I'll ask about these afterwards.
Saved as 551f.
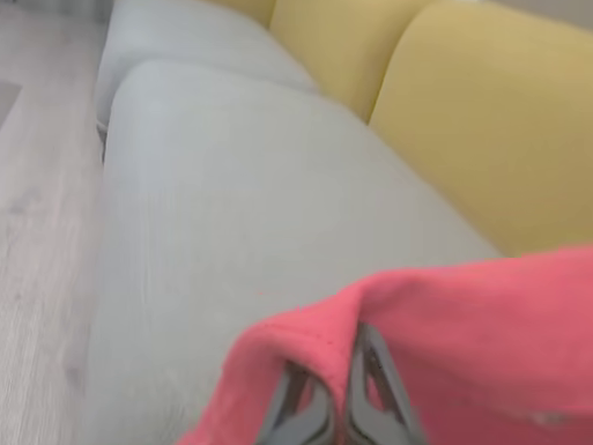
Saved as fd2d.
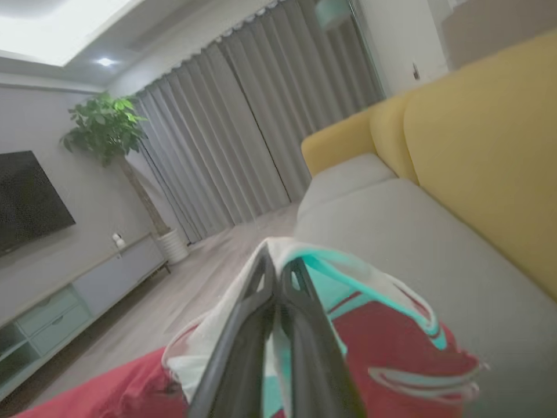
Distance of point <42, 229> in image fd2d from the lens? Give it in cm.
Depth: 230.8 cm.
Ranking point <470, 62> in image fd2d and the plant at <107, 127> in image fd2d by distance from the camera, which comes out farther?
The plant at <107, 127> in image fd2d is farther.
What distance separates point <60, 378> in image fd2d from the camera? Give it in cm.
172.3 cm from the camera.
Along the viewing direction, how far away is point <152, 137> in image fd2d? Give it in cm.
Maybe 373.4 cm.
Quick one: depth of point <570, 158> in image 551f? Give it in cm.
Point <570, 158> in image 551f sits about 84.3 cm away.
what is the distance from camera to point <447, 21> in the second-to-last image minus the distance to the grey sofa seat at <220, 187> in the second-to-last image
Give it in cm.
by 53.1 cm
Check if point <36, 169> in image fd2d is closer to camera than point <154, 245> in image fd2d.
yes
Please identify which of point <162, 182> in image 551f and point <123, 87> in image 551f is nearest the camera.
Point <162, 182> in image 551f, it seems.
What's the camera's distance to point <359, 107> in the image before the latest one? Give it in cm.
Approximately 158.0 cm.
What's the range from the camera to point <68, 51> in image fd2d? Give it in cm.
Depth: 280.1 cm.
